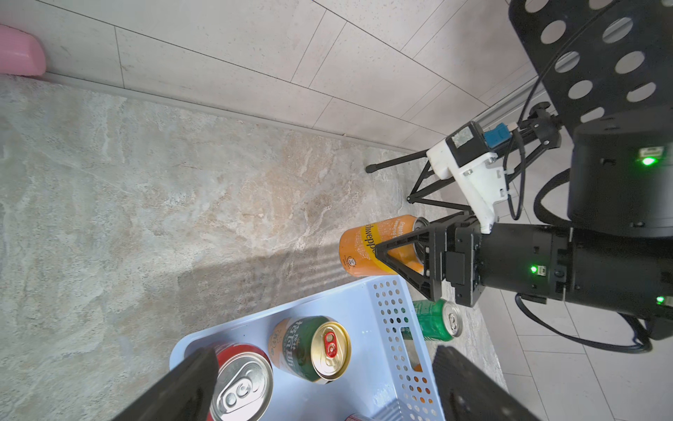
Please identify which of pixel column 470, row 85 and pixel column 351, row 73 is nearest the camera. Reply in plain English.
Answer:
Pretty sure it's pixel column 351, row 73.
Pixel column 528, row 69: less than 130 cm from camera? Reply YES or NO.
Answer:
YES
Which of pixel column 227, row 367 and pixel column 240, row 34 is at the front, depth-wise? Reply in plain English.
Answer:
Looks like pixel column 227, row 367.
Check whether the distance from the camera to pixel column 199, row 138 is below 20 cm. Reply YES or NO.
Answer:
NO
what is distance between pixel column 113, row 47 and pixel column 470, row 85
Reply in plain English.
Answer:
I'd say 64.3 cm.
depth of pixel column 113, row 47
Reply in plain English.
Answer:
29.1 cm from the camera.
